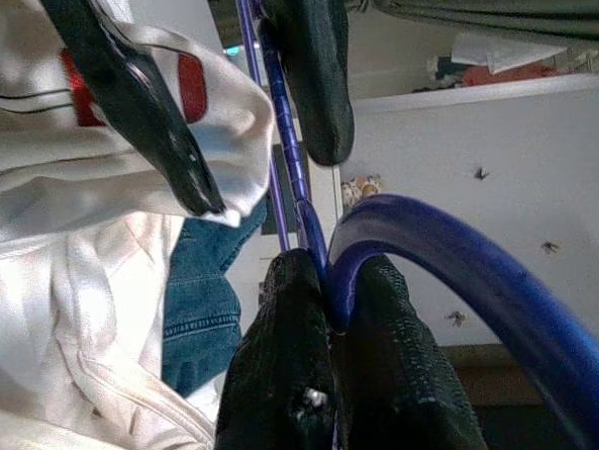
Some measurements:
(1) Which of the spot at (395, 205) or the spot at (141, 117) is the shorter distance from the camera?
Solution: the spot at (395, 205)
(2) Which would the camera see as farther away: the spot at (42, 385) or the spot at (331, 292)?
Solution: the spot at (42, 385)
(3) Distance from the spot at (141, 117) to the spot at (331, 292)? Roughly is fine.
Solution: 0.07 m
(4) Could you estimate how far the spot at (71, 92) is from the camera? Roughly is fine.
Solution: 0.17 m
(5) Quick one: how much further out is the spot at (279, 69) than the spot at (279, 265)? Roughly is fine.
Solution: 0.04 m
